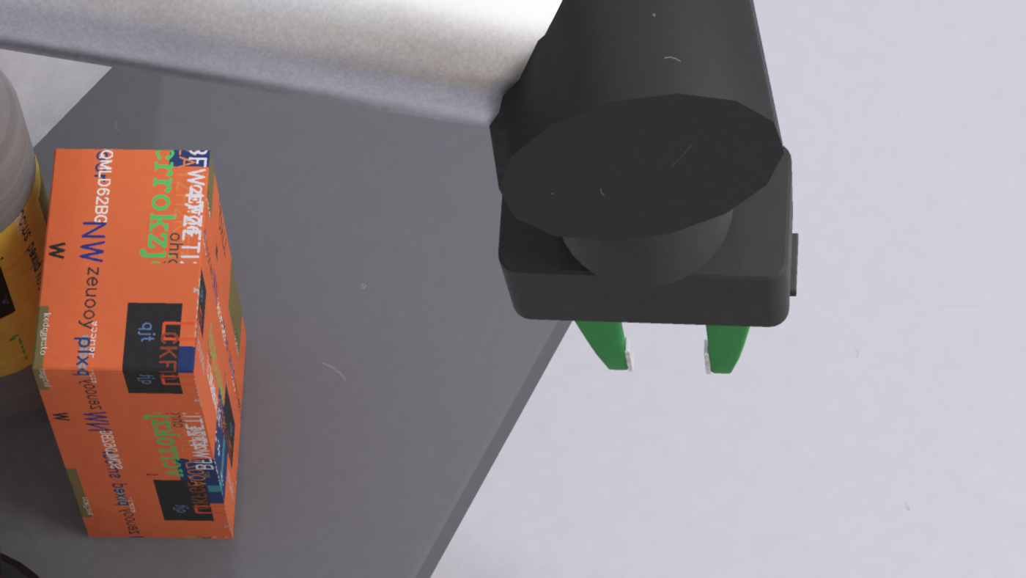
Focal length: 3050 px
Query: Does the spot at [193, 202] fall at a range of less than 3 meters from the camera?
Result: yes
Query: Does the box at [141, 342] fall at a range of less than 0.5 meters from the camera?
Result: no
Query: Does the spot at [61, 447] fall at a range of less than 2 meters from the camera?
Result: yes
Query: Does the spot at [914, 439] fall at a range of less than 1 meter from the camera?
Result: no
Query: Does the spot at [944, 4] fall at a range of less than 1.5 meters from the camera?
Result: no
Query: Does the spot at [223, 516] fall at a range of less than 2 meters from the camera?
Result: yes
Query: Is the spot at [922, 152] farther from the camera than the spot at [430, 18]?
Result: yes
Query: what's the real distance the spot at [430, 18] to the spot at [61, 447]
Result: 0.49 meters
